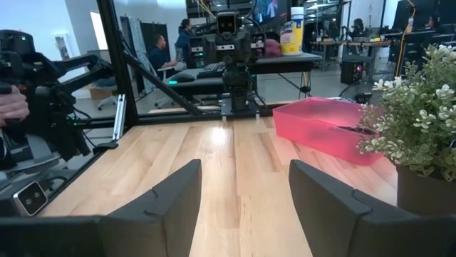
By how much should the gripper move forward to bring its tips level with the small potted plant @ (412,118)?
About 0.14m

Does the small potted plant @ (412,118) lie left or right of the jaws?
Right

